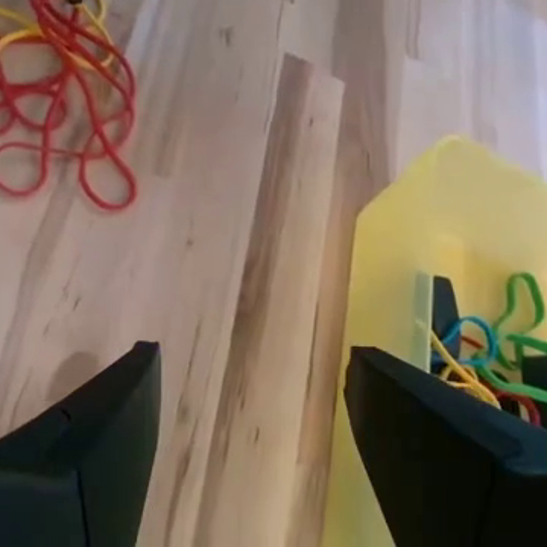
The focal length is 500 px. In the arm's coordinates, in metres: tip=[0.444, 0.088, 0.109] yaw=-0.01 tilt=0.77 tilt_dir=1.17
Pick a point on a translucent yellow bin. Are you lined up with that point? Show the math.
Translucent yellow bin: at (471, 222)
Spot straight below the gripper: (146, 402)
Offset right in the image: about 0.187 m
Offset up in the image: about 0.107 m
Image right, in the arm's axes = (cos(yaw), sin(yaw)) = (cos(-0.01), sin(-0.01)) = (1.000, -0.010)
Image up, in the arm's axes = (-sin(yaw), cos(yaw)) = (0.010, 1.000)
Move = offset right * image right + offset up * image up = 0.187 * (1.000, -0.010) + 0.107 * (0.010, 1.000) = (0.188, 0.105) m
New position = tip + move = (0.444, 0.088) + (0.188, 0.105) = (0.632, 0.193) m
Distance to move = sqrt(0.188^2 + 0.105^2) = 0.215 m
Lined up (within 0.02 m)? 0.215 >= 0.02, so no
